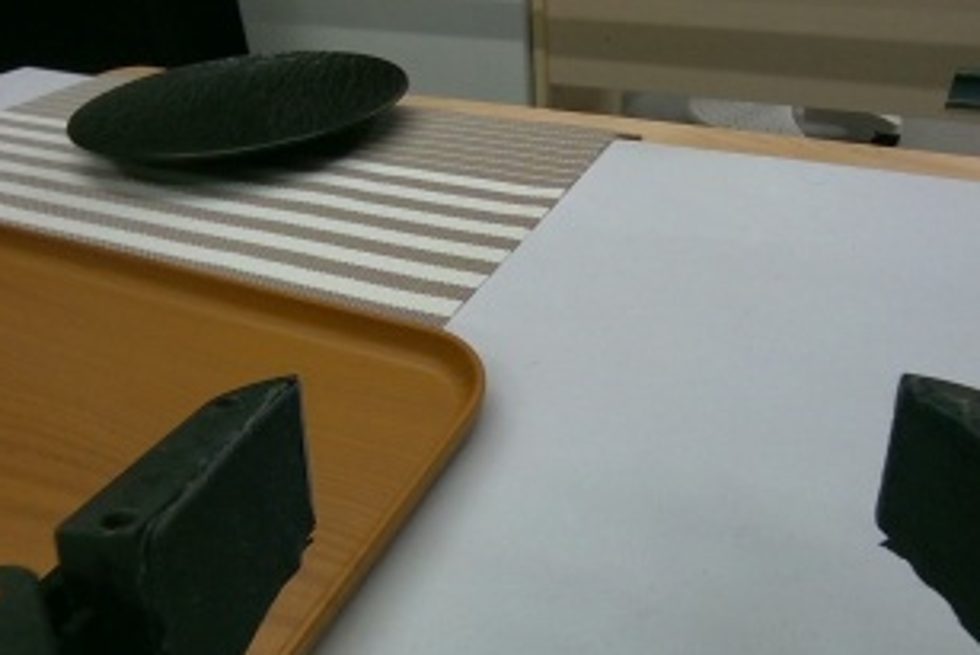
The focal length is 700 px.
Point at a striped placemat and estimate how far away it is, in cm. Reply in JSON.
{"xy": [378, 228], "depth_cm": 33.9}
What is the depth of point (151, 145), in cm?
41.2
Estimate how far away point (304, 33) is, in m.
1.595
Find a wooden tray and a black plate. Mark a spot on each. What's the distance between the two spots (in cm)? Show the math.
Wooden tray: pixel (49, 343), depth: about 26.4 cm
Black plate: pixel (237, 107), depth: about 46.8 cm
Offset in the image plane: about 16.6 cm
Depth offset = 46.8 - 26.4 = 20.4 cm
Distance = sqrt(offset in the image plane^2 + depth offset^2) = sqrt(16.6^2 + 20.4^2) = 26.3 cm
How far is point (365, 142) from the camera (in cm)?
42.9
